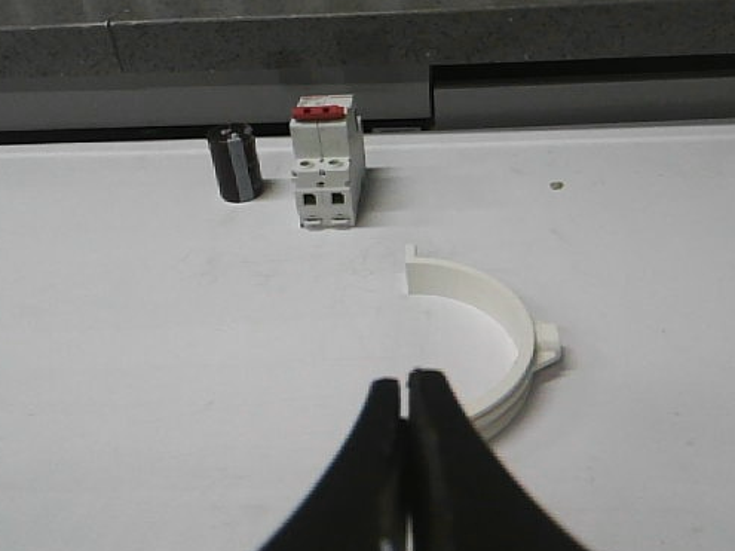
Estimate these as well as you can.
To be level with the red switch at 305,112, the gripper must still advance 33.4 cm.
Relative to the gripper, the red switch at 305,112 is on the left.
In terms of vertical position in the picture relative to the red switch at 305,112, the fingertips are further down.
